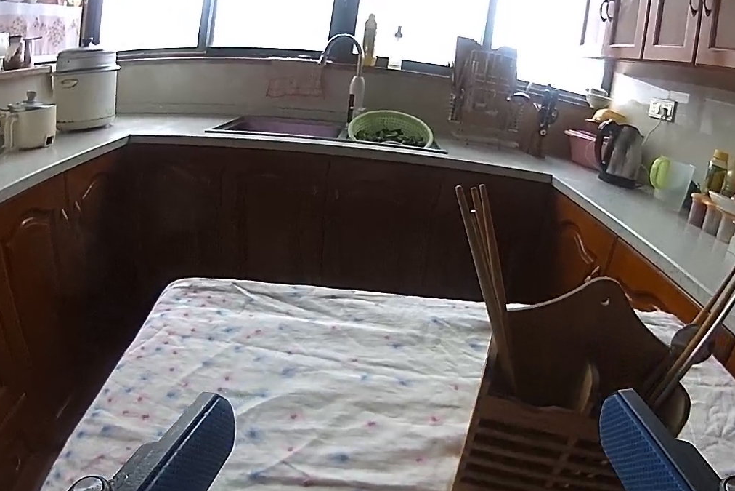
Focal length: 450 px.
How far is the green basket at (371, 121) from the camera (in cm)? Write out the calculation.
True size ≈ 30.4 cm
Opposite edges: (350, 123), (432, 131)
Size in the image = sqrt((432 - 350)^2 + (131 - 123)^2) = 82 px
Depth = focal length * true size / size in the image = 450 * 30.4 / 82 = 166.8 cm
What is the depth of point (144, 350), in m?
0.414
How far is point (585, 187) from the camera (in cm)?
131.0
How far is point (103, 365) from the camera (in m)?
1.209
